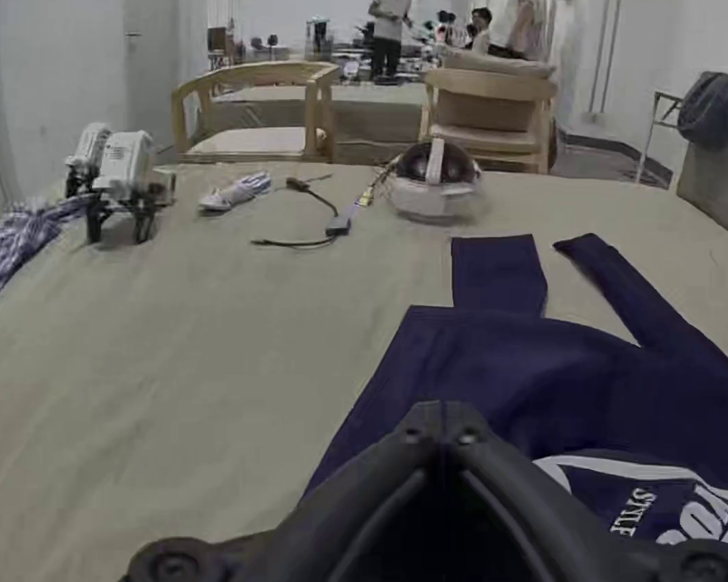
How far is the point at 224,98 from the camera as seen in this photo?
194.2 centimetres

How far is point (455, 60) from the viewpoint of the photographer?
1.215 m

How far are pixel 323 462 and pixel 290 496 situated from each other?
41mm

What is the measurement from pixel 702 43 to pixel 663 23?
0.602 m

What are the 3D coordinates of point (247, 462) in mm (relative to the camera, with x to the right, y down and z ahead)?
(-107, 151, 321)

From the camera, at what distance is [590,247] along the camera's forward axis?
574 mm

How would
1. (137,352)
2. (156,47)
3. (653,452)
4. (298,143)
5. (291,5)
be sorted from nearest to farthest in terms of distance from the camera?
(653,452) < (137,352) < (298,143) < (156,47) < (291,5)

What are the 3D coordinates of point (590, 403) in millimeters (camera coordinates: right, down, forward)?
(201, 109, 308)

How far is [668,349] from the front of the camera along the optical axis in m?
0.375

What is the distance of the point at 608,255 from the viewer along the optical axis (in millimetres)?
549

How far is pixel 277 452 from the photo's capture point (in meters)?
0.330

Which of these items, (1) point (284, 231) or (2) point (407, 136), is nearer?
(1) point (284, 231)

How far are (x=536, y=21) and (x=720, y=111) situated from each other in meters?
2.885

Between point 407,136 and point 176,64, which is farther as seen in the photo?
point 176,64

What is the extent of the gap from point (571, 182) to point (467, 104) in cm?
70.4

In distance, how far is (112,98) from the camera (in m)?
2.150

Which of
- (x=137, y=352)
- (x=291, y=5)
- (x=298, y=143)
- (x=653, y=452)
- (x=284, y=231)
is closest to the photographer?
(x=653, y=452)

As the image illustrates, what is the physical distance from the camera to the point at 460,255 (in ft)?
1.835

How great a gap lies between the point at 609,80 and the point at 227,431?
13.150ft

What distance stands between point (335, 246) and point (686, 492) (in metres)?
0.559

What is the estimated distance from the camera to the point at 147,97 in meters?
2.564

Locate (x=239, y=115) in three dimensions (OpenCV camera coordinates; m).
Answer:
(-0.705, -0.915, 1.924)

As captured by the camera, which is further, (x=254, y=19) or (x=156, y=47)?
(x=254, y=19)
